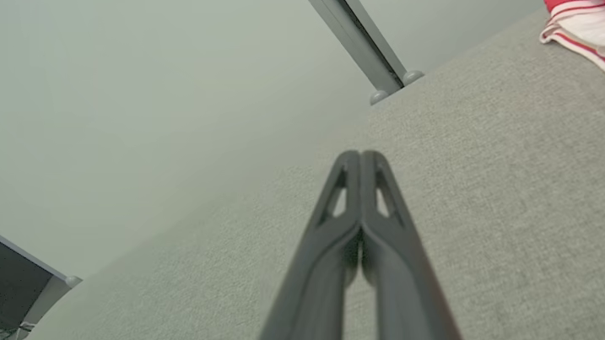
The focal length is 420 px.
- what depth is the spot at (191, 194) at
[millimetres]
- 956 mm.
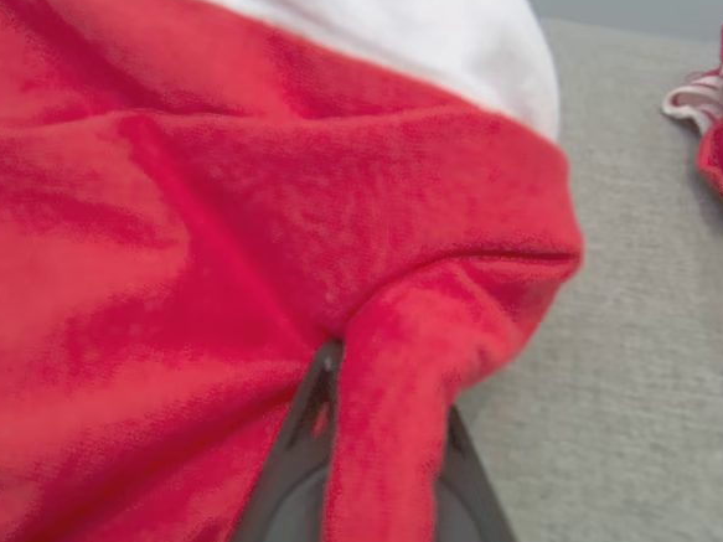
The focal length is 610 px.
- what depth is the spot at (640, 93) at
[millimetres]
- 213 mm.
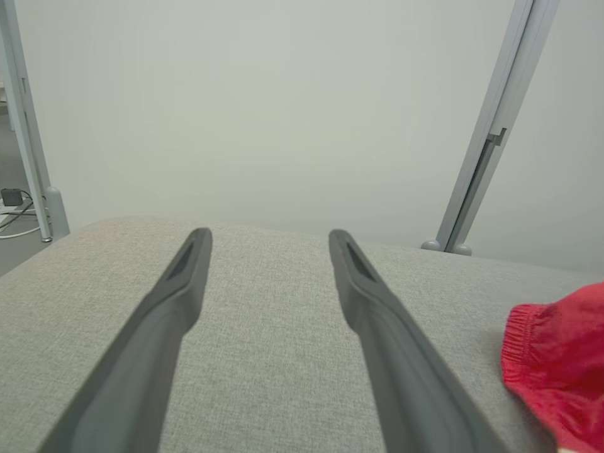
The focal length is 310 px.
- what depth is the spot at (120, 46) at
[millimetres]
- 614 mm.
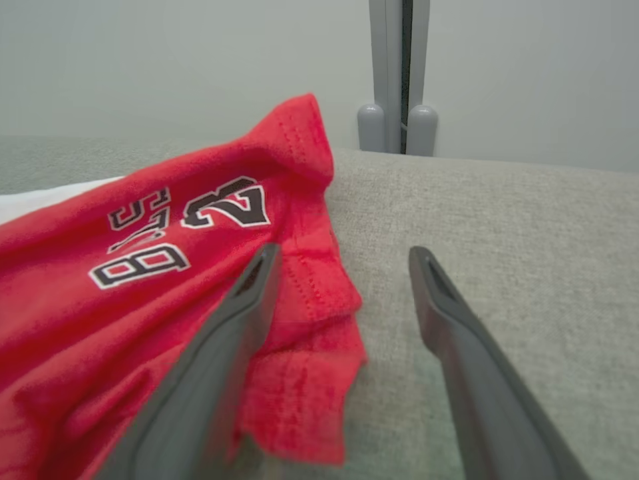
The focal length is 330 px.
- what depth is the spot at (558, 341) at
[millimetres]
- 100 mm.
